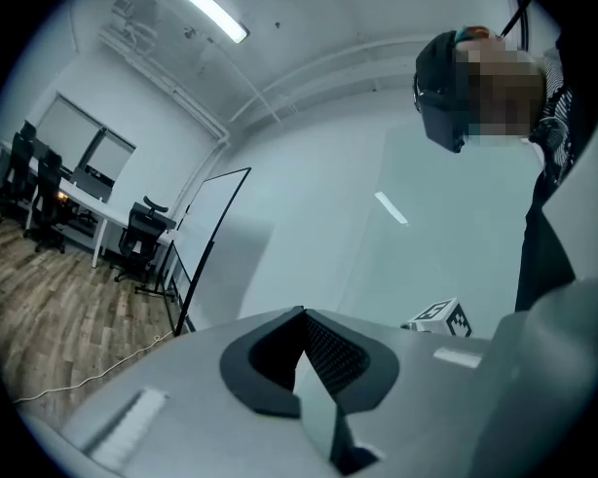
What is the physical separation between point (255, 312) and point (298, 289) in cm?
39.5

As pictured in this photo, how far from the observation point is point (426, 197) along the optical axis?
603mm

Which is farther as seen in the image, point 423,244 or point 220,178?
point 220,178

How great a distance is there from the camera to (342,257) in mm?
793

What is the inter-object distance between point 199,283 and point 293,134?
2208mm

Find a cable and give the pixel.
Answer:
(88, 380)

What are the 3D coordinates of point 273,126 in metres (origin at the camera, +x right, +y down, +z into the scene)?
(-0.481, -2.066, 2.288)

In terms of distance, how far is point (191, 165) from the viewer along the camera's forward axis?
2.216 m

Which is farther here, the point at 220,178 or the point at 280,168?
the point at 280,168

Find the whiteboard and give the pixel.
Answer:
(213, 238)

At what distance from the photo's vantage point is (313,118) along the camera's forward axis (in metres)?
1.655

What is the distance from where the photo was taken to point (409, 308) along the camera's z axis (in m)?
0.500

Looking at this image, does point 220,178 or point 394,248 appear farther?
point 220,178

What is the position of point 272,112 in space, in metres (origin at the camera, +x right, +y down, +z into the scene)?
(-0.391, -1.808, 1.705)

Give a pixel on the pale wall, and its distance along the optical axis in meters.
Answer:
(314, 213), 1.022 meters

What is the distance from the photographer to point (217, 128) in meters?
2.128

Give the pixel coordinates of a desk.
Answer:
(84, 200)

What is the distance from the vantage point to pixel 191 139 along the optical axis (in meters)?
2.057

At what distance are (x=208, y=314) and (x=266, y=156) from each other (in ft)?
6.601

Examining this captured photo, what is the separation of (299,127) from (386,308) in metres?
2.212

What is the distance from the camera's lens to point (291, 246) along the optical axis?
101.9 cm
